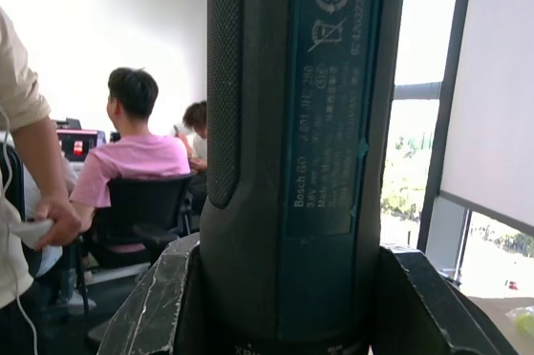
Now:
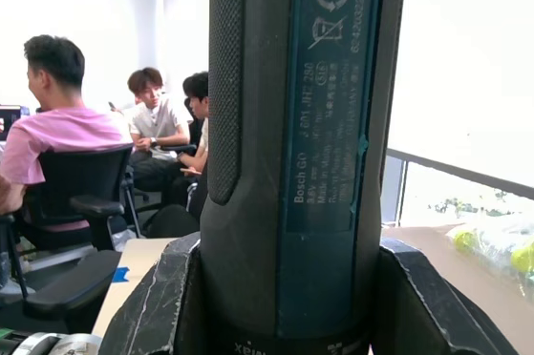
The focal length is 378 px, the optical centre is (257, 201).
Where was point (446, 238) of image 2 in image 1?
[507, 318]
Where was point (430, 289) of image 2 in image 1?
on the gripper
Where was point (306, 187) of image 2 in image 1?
moved
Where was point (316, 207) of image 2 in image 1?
moved
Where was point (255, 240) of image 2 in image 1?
on the gripper
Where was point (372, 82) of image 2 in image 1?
on the gripper
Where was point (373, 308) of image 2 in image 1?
on the gripper
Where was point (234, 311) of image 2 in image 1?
on the gripper
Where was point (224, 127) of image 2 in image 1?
on the gripper
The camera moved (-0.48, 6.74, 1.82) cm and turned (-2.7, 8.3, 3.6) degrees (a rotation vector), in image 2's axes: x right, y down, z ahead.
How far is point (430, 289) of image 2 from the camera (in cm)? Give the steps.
In image 1: it moves with the camera, so can't triangulate
Depth ≈ 6.5 cm
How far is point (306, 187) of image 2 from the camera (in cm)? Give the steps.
In image 1: it moved, so can't triangulate
Depth ≈ 6.3 cm
